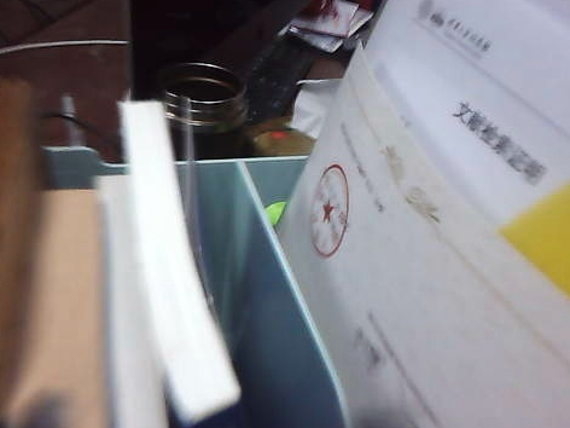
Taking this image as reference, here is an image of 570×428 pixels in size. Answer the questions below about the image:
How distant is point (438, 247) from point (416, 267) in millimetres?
13

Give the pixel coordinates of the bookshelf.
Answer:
(272, 304)

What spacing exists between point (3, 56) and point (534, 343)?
78.6 cm

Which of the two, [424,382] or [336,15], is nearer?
[424,382]

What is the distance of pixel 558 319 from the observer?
143mm

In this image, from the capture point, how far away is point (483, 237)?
0.526 feet

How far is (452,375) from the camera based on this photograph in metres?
0.170

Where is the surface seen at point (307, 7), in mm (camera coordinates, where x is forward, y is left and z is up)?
(819, -34, 311)

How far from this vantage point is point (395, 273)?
0.194 metres

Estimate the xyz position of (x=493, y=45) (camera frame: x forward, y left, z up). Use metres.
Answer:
(0.180, -0.068, 0.055)

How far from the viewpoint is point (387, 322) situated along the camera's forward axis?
19.8 cm

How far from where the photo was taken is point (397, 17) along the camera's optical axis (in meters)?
0.223

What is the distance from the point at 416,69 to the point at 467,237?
77 mm

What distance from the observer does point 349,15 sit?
817 mm

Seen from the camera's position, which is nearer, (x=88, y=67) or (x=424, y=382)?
(x=424, y=382)

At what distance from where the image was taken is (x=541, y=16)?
16.5 centimetres

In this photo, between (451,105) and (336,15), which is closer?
(451,105)
